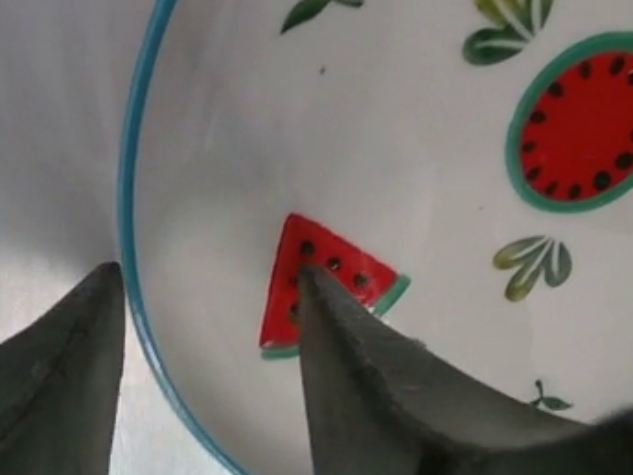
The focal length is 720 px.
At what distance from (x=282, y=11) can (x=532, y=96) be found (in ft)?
0.185

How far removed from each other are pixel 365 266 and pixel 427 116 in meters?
0.035

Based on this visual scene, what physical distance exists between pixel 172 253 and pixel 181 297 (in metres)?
0.011

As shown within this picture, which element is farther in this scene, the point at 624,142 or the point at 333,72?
the point at 624,142

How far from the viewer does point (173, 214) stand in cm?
13.7

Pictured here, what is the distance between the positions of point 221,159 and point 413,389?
0.215 ft

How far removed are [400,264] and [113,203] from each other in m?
0.064

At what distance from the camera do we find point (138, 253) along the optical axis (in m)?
0.137

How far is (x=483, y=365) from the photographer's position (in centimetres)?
18.7

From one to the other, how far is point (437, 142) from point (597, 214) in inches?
1.91

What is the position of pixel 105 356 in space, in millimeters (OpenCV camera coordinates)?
(-34, 19, 113)

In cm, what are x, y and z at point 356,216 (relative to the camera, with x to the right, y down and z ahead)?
(0.8, -0.5, 15.1)

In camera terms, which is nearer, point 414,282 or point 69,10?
point 69,10

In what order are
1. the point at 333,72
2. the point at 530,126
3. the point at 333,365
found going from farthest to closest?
the point at 530,126 > the point at 333,72 > the point at 333,365

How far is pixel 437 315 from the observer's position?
6.81 inches

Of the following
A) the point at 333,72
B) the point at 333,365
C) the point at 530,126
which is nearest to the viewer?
the point at 333,365

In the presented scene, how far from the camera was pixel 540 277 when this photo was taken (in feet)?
0.583

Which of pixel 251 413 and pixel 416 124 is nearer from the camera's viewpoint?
pixel 416 124

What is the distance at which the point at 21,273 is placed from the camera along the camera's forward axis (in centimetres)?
13.9

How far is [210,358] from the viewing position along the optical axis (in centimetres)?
15.7

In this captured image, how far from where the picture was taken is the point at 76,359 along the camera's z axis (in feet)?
0.307

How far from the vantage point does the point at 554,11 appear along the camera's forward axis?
0.141 m

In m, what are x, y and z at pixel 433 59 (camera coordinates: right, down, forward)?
(0.022, -0.034, 0.138)
